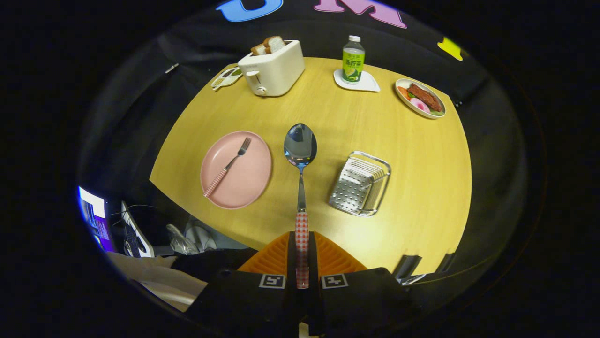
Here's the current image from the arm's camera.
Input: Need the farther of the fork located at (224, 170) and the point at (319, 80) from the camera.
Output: point at (319, 80)
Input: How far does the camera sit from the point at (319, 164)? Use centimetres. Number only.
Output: 33.0
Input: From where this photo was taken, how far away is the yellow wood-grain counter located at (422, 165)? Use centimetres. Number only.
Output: 29.8
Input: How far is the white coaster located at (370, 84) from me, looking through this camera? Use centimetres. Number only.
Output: 38.3
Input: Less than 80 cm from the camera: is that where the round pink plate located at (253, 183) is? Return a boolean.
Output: true
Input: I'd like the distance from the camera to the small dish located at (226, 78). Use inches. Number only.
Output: 19.5
